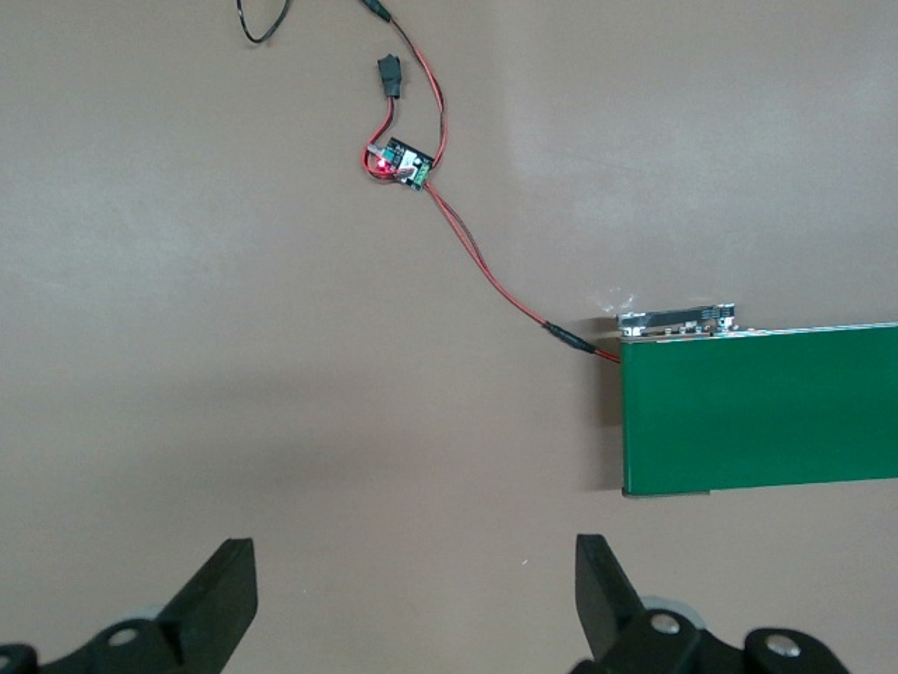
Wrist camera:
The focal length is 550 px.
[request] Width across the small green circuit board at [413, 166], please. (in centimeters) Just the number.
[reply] 4.9
